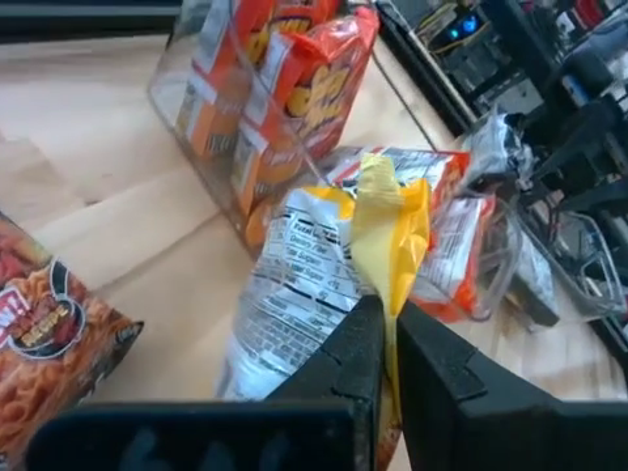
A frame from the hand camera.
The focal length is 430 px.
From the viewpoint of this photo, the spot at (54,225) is 20.6 centimetres away.
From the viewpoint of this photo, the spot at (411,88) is 61.9 centimetres away.
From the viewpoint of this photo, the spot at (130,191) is 24.0 centimetres away.
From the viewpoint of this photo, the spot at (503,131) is 43.9 centimetres away.
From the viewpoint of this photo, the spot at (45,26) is 24.9 centimetres away.
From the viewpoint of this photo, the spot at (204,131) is 26.4 centimetres away.
